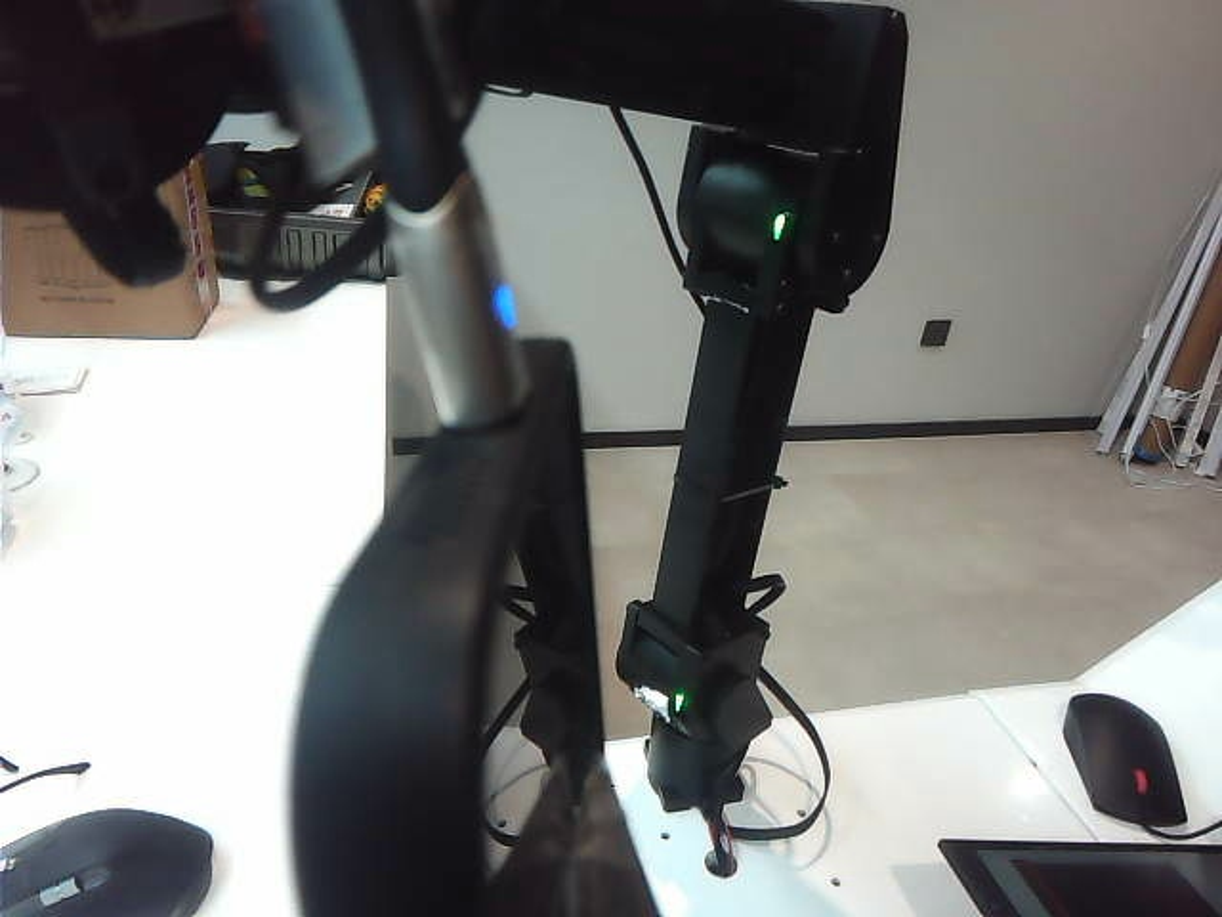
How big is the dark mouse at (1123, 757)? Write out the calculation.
Actual span ≈ 10.0 cm
Edges: (1096, 693), (1151, 824)
Apparent span = √((1151 - 1096)² + (824 - 693)²) = 142 px
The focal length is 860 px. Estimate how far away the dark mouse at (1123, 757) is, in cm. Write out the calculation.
Distance from the camera = focal length · actual span / apparent span = 860 · 10.0 / 142 = 60.6 cm
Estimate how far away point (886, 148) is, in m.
0.337
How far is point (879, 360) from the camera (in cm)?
260.9
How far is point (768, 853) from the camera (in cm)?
53.5
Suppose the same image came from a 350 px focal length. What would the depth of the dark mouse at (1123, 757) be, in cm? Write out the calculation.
Distance from the camera = focal length · actual span / apparent span = 350 · 10.0 / 142 = 24.6 cm
